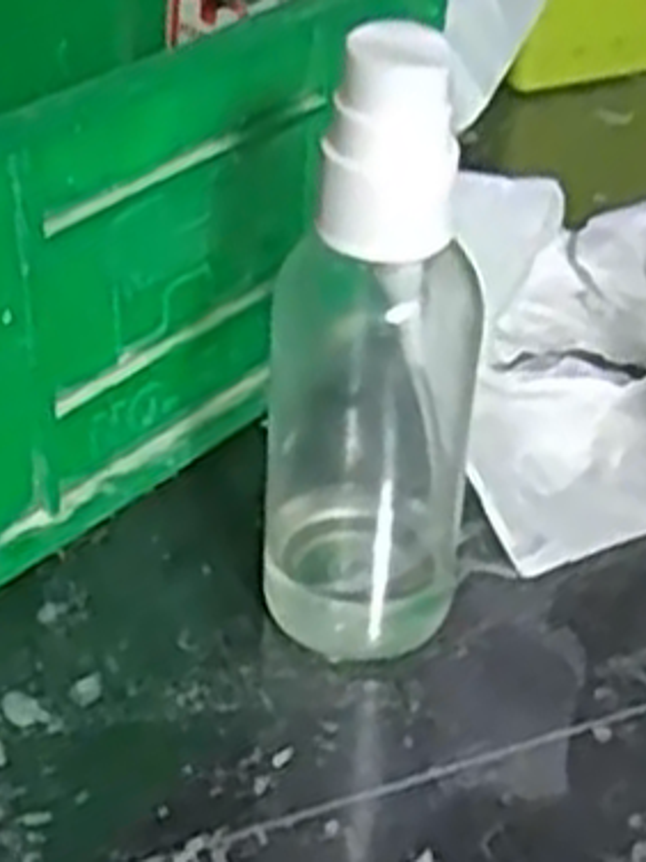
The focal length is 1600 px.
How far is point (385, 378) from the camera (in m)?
0.249
